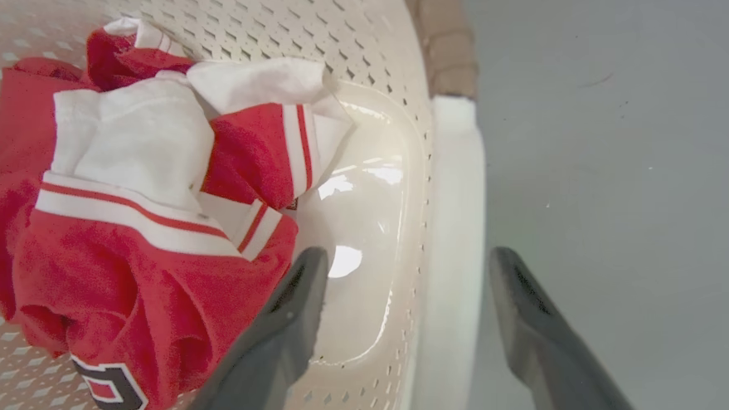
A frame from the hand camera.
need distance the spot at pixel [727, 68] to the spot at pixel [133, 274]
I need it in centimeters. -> Just about 32.8 centimeters.
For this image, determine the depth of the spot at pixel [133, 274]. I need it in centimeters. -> The depth is 20.2 centimeters.
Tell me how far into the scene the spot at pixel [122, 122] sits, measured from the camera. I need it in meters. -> Looks like 0.228 meters.
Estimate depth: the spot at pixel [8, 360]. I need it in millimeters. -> Maybe 244 millimeters.
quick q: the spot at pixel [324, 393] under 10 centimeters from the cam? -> no
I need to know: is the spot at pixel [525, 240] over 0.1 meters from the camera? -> yes
